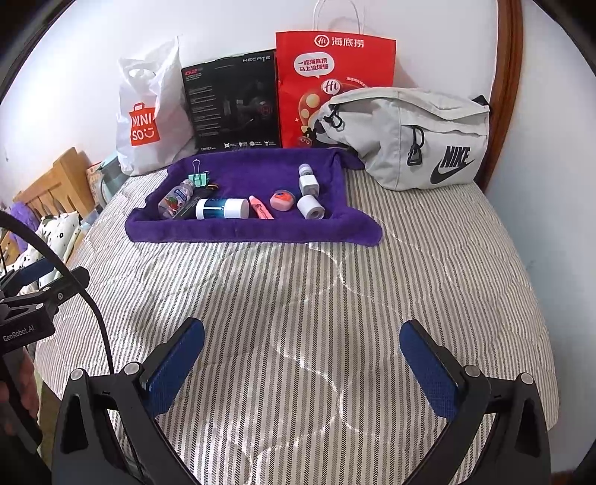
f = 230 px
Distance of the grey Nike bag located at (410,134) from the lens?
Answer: 30 cm.
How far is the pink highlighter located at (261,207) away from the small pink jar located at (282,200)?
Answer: 3 cm.
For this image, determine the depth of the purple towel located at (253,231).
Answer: 29 cm.
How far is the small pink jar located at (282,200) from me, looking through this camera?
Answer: 33 cm.
